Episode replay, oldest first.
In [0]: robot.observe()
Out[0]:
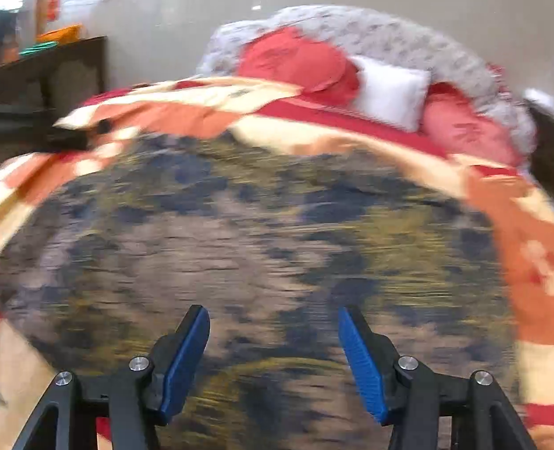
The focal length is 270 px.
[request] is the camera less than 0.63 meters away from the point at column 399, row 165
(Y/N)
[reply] Y.
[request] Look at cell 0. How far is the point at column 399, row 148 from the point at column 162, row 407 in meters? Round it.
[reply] 0.36 meters.
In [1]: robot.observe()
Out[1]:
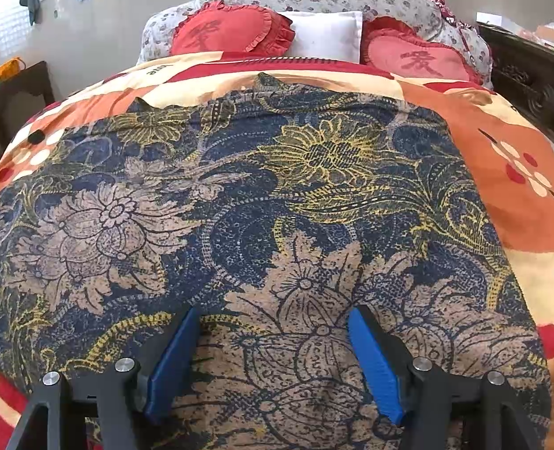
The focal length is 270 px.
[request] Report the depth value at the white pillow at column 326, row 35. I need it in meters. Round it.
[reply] 0.64 meters.
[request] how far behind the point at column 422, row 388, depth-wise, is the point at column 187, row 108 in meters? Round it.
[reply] 0.19 meters.
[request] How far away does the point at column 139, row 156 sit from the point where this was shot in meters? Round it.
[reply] 0.23 meters.
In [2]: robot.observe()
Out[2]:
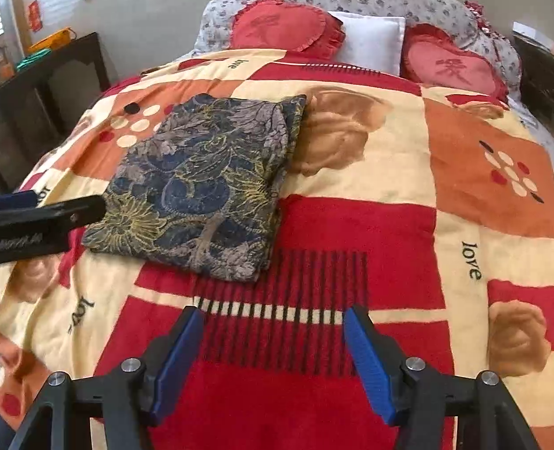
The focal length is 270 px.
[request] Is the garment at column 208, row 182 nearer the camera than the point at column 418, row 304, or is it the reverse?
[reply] The point at column 418, row 304.
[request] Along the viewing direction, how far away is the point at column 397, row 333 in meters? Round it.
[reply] 0.19 meters.
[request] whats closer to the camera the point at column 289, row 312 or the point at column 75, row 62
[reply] The point at column 289, row 312.
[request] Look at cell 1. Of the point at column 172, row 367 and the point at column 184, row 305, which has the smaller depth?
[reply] The point at column 172, row 367.
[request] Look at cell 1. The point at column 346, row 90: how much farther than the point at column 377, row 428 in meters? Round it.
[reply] 0.16 meters.
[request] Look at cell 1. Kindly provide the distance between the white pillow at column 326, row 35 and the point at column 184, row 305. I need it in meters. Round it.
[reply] 0.81 meters.
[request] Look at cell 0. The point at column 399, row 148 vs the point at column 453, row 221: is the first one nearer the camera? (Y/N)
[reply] N.
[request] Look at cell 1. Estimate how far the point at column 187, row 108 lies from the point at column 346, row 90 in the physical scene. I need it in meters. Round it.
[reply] 0.16 meters.
